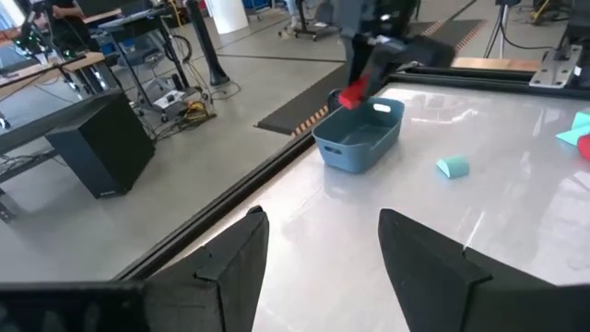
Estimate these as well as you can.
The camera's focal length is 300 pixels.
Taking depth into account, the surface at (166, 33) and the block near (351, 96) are 3.40m apart.
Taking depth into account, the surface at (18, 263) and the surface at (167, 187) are 1.00m apart.
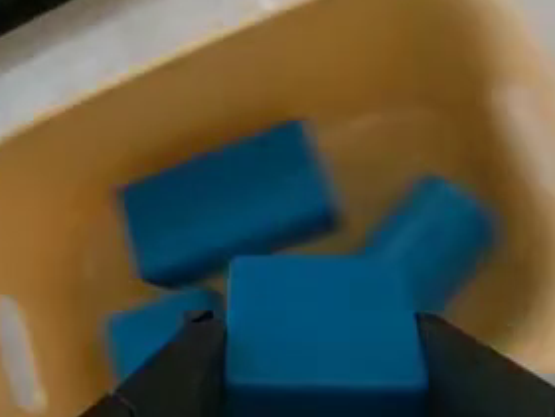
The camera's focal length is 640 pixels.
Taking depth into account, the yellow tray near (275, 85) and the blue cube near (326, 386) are 0.12m apart.
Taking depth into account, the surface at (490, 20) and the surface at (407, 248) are 0.06m apart.
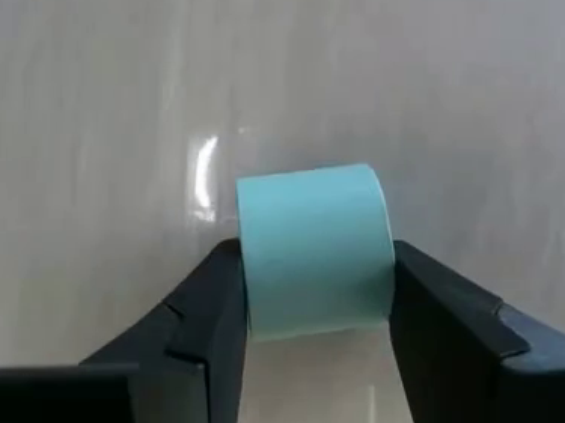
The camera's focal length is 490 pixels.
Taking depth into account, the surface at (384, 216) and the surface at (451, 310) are 0.03m apart.
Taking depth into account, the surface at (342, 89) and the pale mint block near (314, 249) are 0.04m apart.
